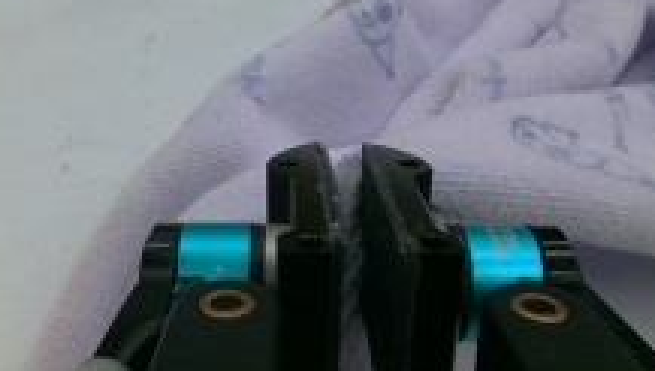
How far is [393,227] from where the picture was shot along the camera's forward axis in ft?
0.285

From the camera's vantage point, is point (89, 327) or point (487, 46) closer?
point (89, 327)

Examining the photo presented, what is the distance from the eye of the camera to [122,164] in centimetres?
20.2

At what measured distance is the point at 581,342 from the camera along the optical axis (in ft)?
0.222

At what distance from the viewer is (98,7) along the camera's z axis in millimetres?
247

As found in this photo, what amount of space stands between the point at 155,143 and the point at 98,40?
0.057 m

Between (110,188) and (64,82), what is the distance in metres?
0.052

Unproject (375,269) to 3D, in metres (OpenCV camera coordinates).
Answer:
(0.006, 0.012, 0.092)

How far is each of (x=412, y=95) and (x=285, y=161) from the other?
0.304 feet

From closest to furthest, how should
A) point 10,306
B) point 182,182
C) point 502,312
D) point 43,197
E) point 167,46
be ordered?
point 502,312
point 182,182
point 10,306
point 43,197
point 167,46

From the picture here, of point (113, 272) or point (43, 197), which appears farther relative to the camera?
point (43, 197)

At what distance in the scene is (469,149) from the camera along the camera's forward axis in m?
0.138

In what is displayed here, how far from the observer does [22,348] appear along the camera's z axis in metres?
0.166

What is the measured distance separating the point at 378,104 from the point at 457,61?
0.092 ft

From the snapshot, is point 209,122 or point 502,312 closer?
point 502,312

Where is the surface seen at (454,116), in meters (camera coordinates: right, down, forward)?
(0.029, -0.016, 0.154)

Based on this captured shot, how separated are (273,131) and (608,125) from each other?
8.7 cm

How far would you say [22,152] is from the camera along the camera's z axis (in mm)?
204

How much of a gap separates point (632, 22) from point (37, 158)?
0.184 metres

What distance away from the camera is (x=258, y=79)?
0.168m

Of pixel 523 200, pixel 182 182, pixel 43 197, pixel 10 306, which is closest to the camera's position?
pixel 523 200

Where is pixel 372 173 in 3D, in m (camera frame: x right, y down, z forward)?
(0.007, -0.002, 0.101)

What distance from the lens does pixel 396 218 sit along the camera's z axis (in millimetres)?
88
